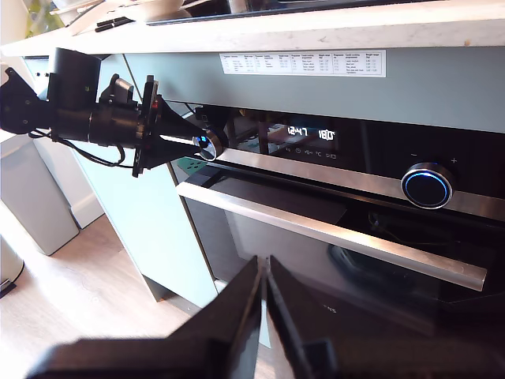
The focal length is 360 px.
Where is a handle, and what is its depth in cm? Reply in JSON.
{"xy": [331, 232], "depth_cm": 53.2}
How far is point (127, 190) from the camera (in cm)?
91.3
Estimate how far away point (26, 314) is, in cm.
150.1
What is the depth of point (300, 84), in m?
0.450
